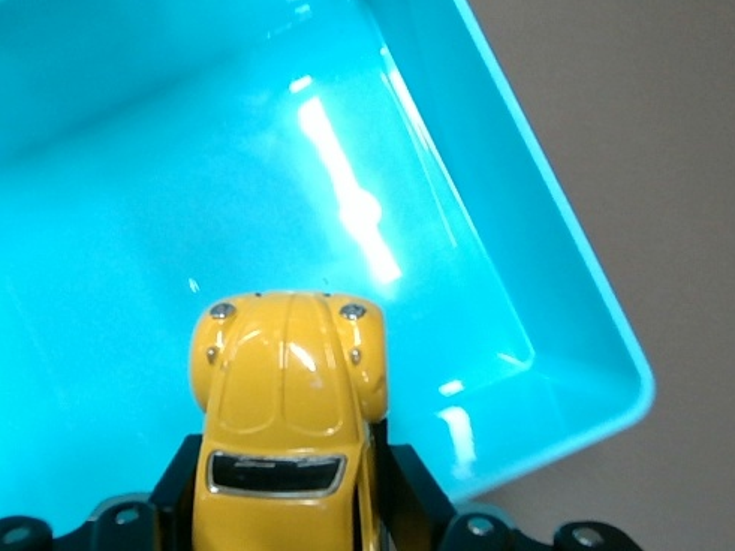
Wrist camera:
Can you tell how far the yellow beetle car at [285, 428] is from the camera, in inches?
5.1 inches

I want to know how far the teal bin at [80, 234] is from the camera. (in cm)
30.6 centimeters

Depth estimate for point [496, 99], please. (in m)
0.216 meters

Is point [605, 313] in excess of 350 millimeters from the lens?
no

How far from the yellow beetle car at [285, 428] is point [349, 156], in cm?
20.3 centimeters

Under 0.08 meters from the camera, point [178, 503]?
no

